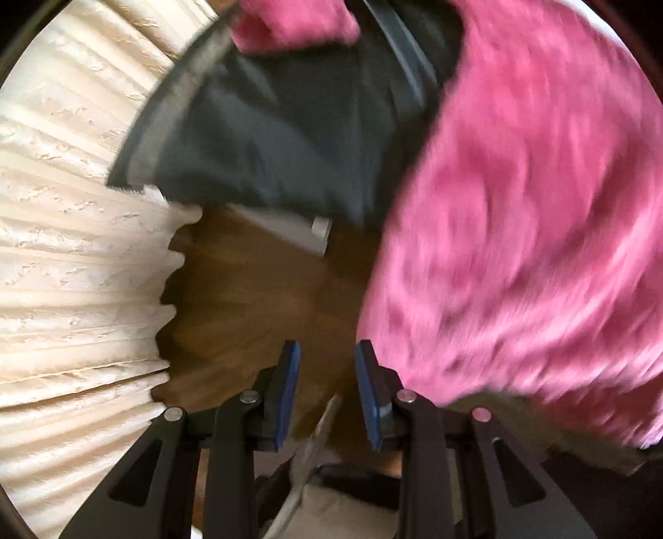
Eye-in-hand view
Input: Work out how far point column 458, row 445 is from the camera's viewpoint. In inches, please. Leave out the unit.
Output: 2.5
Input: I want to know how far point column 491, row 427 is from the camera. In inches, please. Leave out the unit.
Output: 2.4
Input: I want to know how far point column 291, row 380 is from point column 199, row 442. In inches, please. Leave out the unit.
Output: 1.6
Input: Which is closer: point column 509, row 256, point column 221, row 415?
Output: point column 221, row 415
